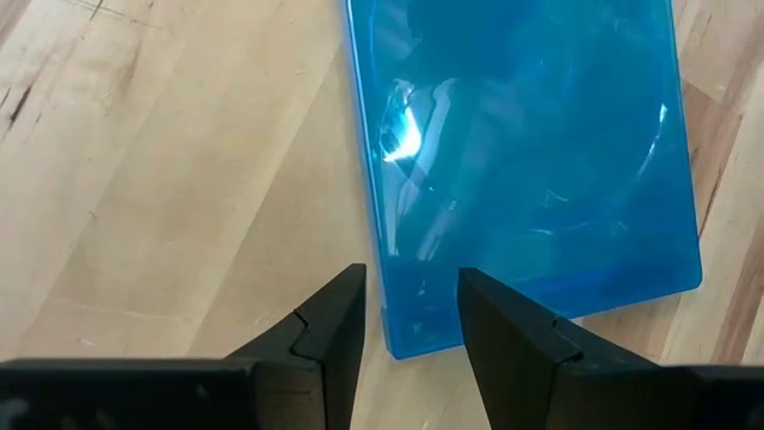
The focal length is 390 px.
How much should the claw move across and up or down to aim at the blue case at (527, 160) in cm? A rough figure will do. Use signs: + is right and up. (4, 3)
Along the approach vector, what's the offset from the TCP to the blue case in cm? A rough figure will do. 5
